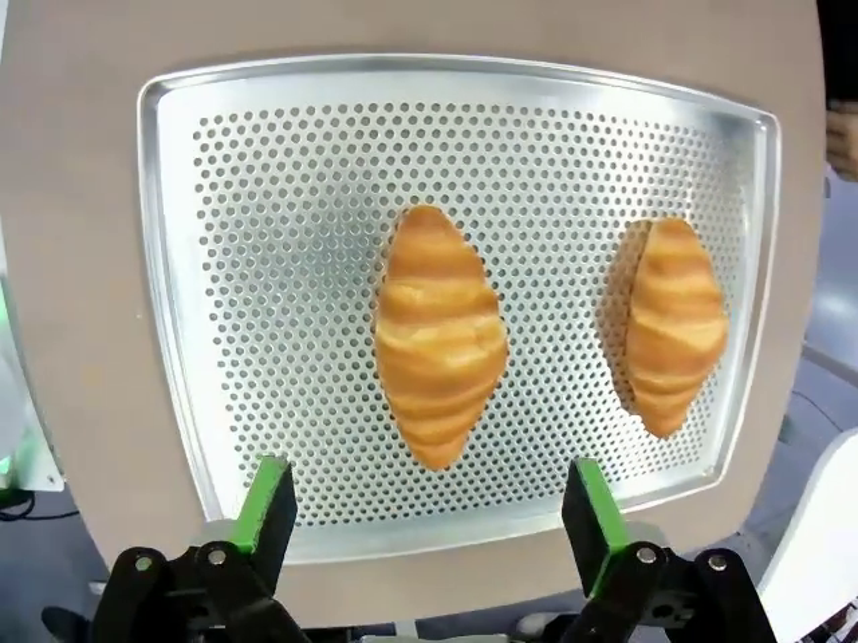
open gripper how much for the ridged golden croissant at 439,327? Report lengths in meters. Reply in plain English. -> From the image, the width of the ridged golden croissant at 439,327 is estimated at 0.065 m.
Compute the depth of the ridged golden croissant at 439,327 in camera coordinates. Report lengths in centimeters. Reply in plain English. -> The ridged golden croissant at 439,327 is at a depth of 22.7 cm.
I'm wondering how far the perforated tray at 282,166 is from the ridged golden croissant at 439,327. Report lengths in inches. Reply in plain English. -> As the crow flies, the ridged golden croissant at 439,327 to the perforated tray at 282,166 is 4.5 in.
